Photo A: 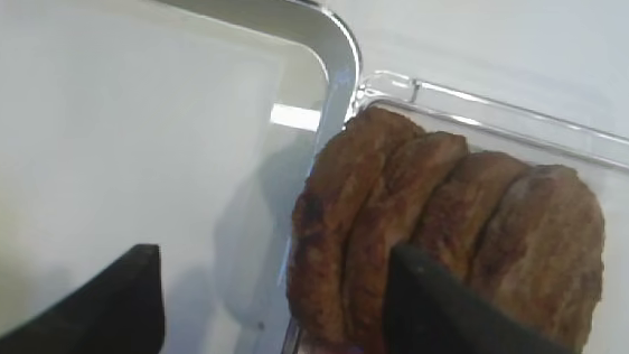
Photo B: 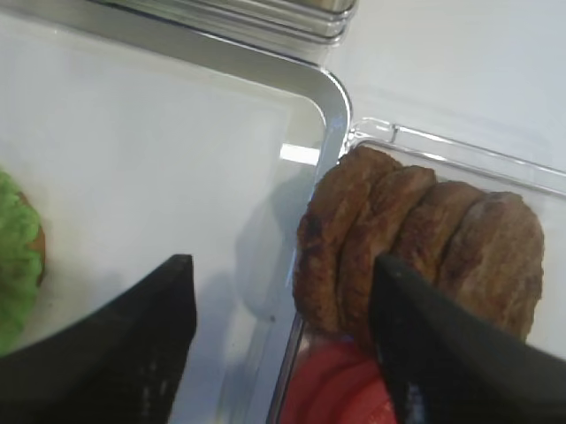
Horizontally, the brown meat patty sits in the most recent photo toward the right.
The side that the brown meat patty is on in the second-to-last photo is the right.
